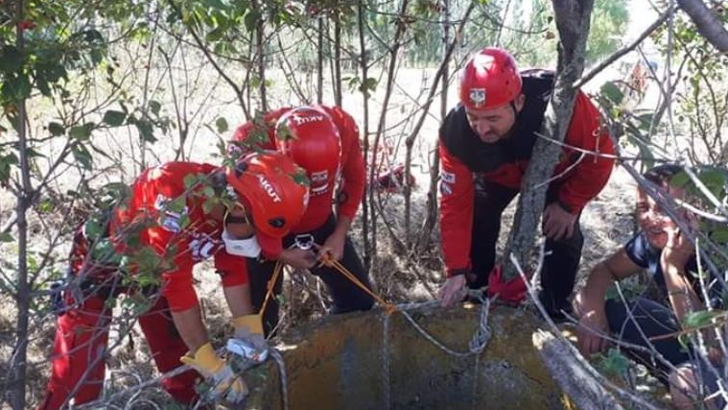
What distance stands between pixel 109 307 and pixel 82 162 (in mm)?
491

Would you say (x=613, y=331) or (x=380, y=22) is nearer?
(x=613, y=331)

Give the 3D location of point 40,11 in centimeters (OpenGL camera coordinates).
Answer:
(-101, 61, -256)

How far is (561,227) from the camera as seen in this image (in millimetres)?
3369

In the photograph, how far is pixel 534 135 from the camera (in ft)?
9.76

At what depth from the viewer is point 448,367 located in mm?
3035

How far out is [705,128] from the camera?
3944mm

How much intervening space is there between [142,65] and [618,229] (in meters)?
3.33

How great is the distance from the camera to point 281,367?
8.44ft

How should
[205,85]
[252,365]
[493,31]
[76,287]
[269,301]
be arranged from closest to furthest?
[76,287]
[252,365]
[269,301]
[493,31]
[205,85]

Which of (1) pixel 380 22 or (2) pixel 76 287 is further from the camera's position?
(1) pixel 380 22

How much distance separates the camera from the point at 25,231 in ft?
7.52

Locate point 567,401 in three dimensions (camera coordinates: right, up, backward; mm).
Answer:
(654, -633, -2612)

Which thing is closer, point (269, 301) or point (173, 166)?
point (173, 166)

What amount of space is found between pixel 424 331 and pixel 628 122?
1358 mm

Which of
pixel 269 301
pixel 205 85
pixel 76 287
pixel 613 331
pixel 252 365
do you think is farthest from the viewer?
pixel 205 85

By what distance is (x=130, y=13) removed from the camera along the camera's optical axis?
3592mm

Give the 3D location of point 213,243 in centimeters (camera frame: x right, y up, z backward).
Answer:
(-51, -13, -278)

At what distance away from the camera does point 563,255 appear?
3.57m

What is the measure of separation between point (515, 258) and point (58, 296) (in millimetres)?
1467

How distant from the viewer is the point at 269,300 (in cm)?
352

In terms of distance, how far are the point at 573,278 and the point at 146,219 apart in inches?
84.8

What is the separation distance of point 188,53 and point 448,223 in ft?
10.9
